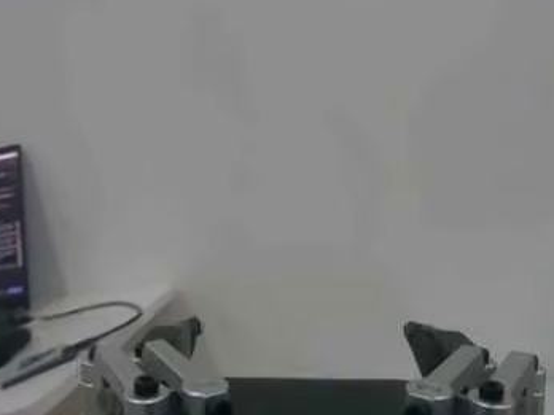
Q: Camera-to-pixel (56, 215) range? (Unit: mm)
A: 836
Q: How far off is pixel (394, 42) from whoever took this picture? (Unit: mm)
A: 703
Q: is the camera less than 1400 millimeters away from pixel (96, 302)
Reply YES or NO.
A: YES
